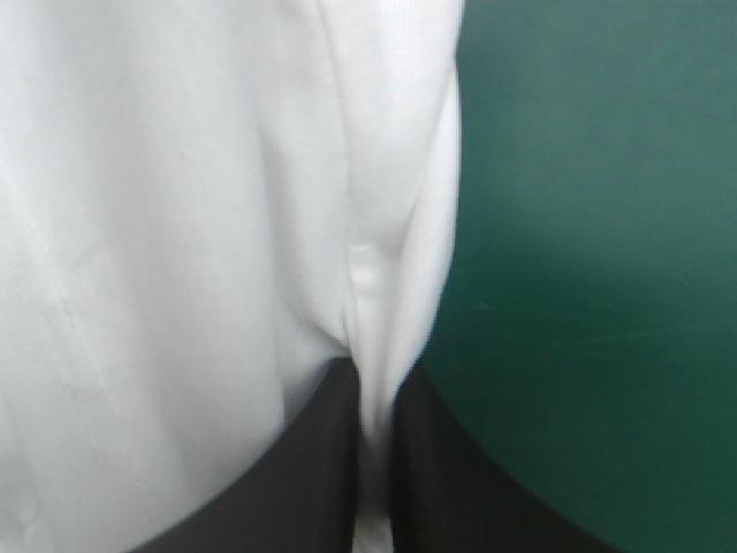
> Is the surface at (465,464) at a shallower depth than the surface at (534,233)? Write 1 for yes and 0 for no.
1
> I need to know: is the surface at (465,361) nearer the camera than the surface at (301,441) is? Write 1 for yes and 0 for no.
0
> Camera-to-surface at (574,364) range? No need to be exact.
That's 113mm.
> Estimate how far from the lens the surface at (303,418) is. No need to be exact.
The camera is 91mm from the surface at (303,418).
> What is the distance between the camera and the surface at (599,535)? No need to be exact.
It's about 126mm away.
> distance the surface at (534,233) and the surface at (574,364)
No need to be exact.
roughly 30mm
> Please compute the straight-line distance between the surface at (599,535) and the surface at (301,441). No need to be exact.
It comes to 81mm.
